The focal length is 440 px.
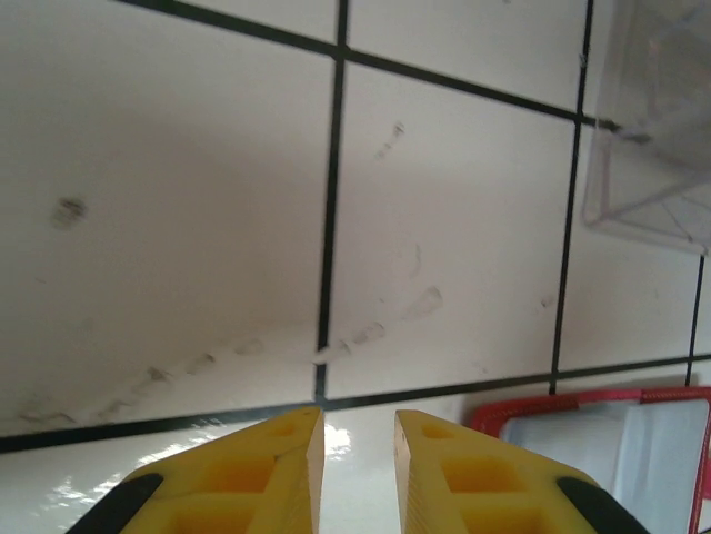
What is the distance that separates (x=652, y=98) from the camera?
18.3cm

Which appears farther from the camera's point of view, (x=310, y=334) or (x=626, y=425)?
(x=626, y=425)

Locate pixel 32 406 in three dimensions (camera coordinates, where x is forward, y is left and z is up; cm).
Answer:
(9.6, 7.1, -3.0)

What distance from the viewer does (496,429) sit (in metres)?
0.156

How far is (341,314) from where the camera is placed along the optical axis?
128 mm

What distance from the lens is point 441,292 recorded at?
144 mm

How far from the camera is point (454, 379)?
15.0 cm

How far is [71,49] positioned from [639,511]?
267 mm

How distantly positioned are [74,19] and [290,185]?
5.8 centimetres

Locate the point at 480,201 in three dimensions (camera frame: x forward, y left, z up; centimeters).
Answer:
(14.8, -4.3, 2.3)

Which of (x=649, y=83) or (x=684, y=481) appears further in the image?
(x=684, y=481)

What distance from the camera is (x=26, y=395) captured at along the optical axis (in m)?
0.096

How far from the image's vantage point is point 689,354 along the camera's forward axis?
0.711 feet

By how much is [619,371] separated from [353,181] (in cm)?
15.1

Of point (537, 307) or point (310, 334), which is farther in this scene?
point (537, 307)

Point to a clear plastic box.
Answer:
[656,145]

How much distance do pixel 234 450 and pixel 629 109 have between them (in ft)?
0.637

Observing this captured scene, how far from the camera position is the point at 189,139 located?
0.106 meters
